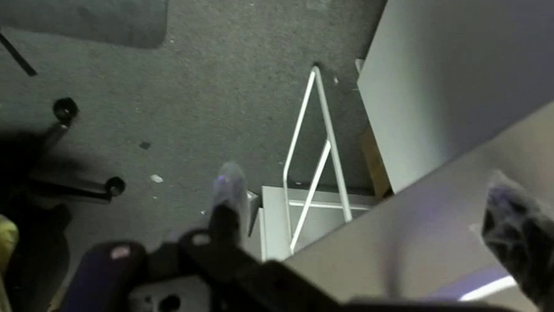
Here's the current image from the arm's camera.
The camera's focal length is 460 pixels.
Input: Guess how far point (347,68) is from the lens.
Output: 140.4 centimeters
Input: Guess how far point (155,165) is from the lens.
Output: 166.0 centimeters
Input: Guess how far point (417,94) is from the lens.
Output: 93.4 centimeters
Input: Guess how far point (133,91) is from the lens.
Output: 142.1 centimeters
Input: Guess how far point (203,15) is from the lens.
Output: 126.1 centimeters
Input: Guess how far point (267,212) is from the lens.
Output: 173.9 centimeters
